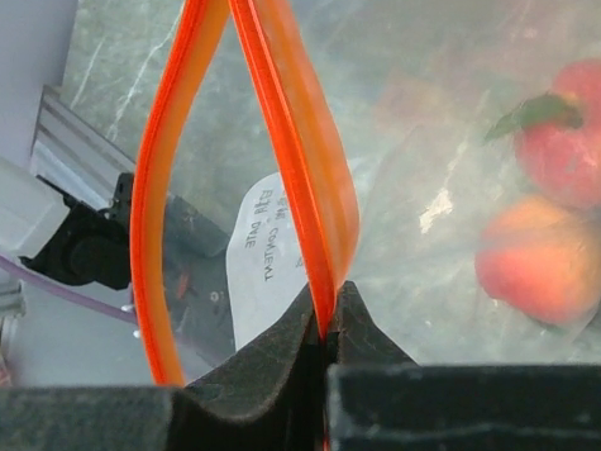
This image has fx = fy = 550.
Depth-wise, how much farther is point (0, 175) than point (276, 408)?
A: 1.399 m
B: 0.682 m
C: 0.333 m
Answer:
C
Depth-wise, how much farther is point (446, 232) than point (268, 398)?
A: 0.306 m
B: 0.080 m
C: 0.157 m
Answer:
A
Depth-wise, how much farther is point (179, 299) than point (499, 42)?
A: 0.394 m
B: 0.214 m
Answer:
B
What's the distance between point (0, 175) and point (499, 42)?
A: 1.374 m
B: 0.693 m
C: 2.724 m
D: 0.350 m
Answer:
D
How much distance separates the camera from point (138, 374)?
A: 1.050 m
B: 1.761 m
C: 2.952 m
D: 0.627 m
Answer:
D
